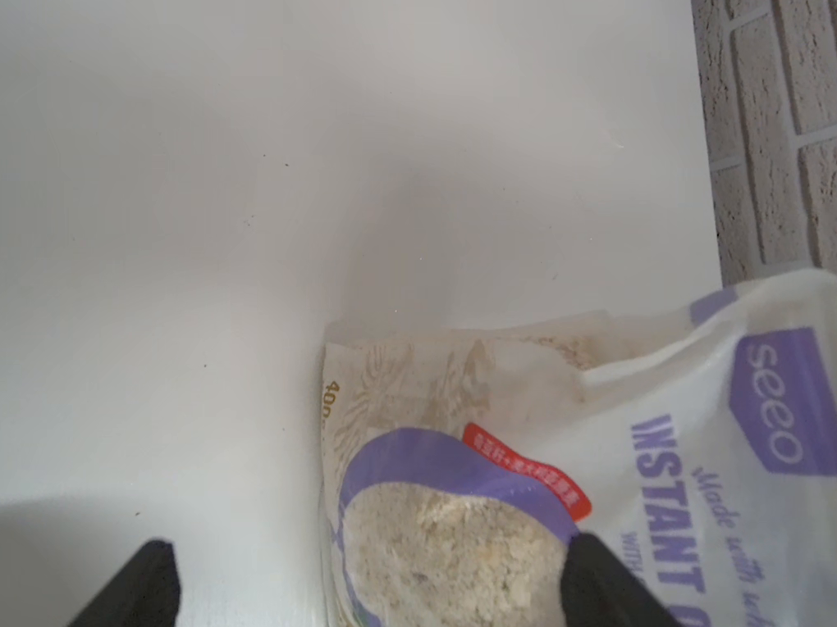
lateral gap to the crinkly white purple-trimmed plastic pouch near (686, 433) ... 8 centimeters to the right
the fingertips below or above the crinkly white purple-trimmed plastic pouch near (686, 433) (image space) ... below
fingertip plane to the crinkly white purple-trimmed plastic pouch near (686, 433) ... 5 centimeters
